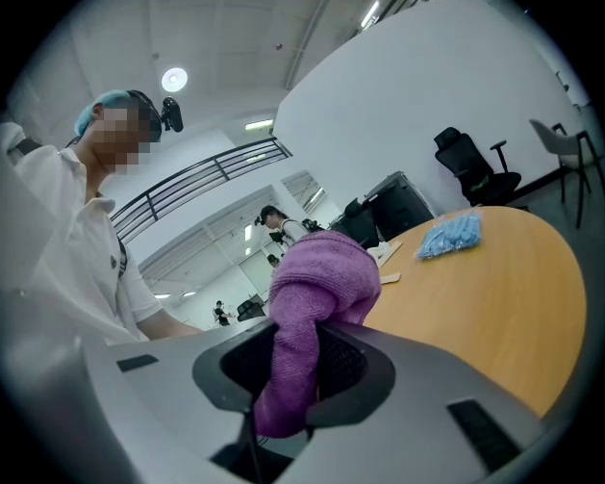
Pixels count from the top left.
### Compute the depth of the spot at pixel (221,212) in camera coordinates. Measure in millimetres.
2301 mm

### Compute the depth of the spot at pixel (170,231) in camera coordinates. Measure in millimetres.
1847 mm

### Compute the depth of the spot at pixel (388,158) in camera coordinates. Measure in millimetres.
1700 mm

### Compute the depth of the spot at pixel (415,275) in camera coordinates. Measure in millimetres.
435 mm

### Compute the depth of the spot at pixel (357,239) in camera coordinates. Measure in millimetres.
1970 mm

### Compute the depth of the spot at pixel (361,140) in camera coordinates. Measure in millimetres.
1807 mm

